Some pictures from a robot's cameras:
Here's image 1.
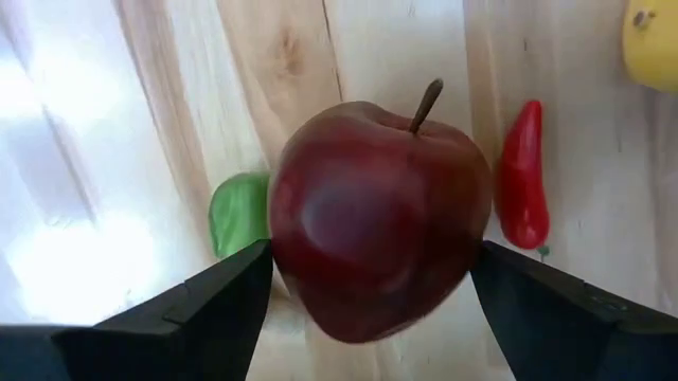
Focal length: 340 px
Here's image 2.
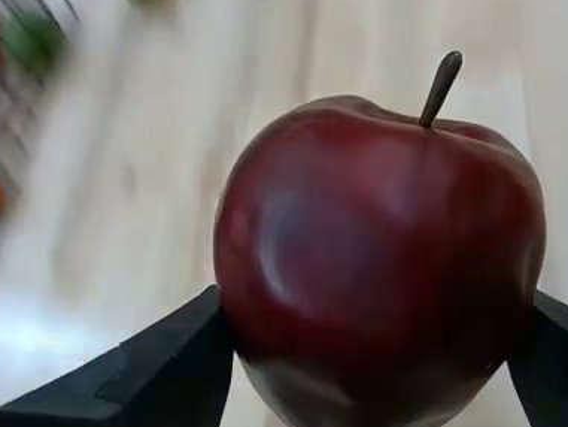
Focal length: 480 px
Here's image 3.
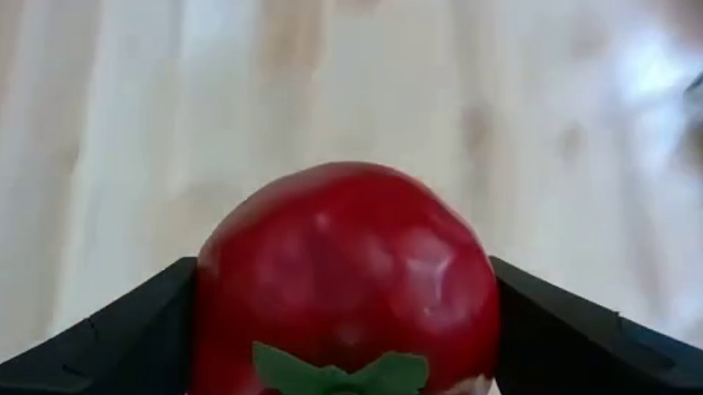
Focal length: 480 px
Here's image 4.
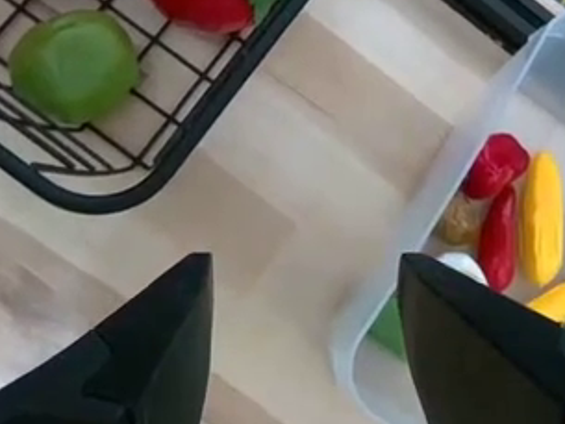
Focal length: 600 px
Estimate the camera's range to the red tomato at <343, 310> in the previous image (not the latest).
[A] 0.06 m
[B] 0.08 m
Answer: B
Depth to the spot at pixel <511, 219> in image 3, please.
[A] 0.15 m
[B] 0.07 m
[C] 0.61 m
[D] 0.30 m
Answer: D
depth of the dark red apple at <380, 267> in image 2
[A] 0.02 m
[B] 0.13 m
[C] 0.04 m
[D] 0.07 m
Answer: D
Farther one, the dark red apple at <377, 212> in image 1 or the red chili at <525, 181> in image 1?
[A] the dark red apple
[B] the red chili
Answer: B
